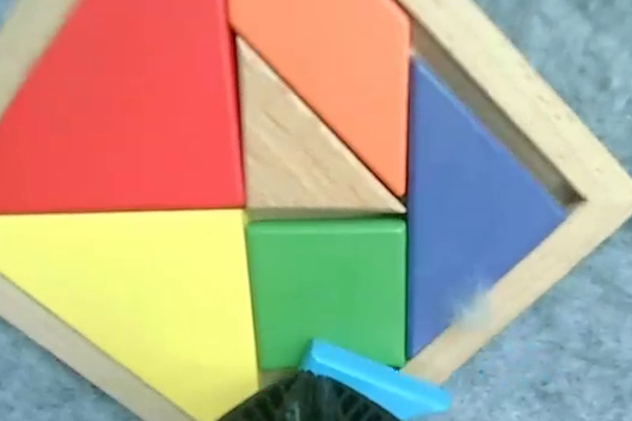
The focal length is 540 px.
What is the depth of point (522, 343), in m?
0.12
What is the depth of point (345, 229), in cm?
11.2
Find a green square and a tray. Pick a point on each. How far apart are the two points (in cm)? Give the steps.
Green square: at (326, 288), depth ≈ 11.7 cm
Tray: at (527, 101), depth ≈ 10.0 cm
Offset across the image ≈ 5.2 cm
Depth offset = 11.7 − 10.0 = 1.7 cm
Straight-line distance = √(offset across the image² + depth offset²) = √(5.2² + 1.7²) = 5.5 cm
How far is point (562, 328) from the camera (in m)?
0.12
